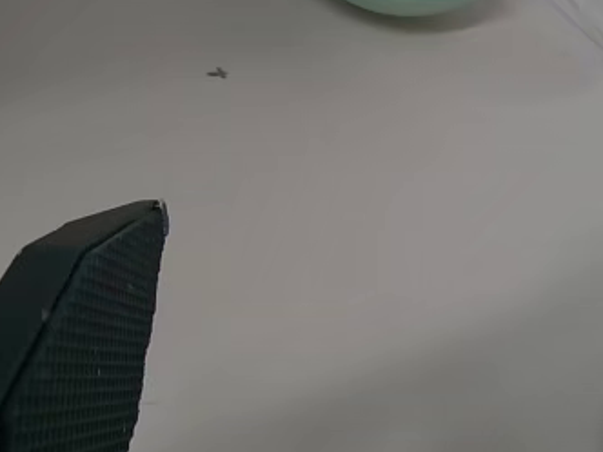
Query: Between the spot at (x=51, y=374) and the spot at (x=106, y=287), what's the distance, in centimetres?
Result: I get 1.5 cm.
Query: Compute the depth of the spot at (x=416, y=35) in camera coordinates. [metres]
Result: The depth is 0.350 m.
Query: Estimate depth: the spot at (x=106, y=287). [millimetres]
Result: Maybe 81 mm.
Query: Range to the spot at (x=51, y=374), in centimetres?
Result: Estimated at 6.8 cm.
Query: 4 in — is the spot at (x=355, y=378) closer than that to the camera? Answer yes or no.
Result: no
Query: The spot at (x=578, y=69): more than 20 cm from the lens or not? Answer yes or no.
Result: yes
